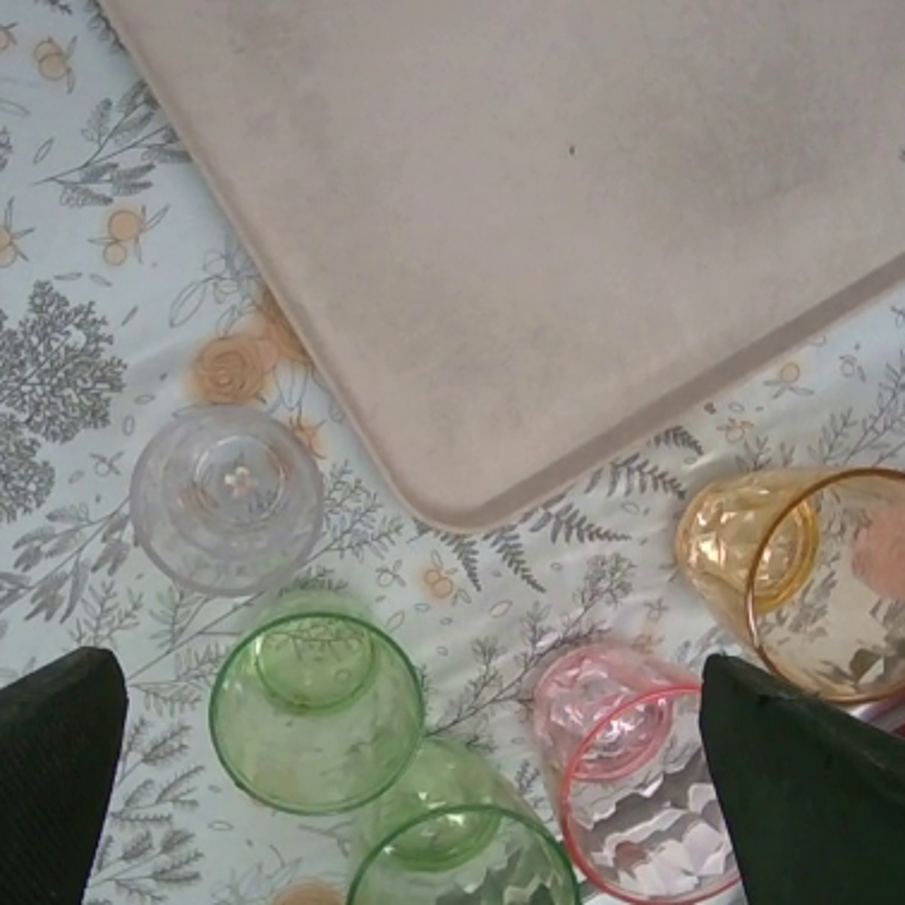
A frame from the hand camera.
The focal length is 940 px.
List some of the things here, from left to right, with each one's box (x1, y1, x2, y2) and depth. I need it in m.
1. clear glass: [129, 407, 323, 596]; 0.365 m
2. green glass: [208, 591, 424, 814]; 0.397 m

